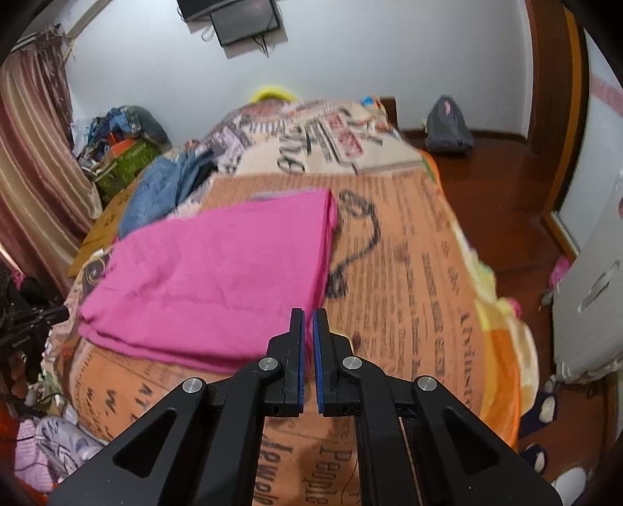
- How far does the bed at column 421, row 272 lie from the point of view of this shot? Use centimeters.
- The bed at column 421, row 272 sits about 25.2 centimeters away.
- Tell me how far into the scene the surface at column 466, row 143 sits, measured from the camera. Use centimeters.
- Depth: 110.0 centimeters.
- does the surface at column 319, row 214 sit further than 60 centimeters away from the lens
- no
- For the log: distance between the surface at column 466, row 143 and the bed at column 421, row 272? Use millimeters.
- My estimate is 1402 millimeters.
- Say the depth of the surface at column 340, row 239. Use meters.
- 0.304 meters or so.
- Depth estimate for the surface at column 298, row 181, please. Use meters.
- 0.413 meters from the camera.
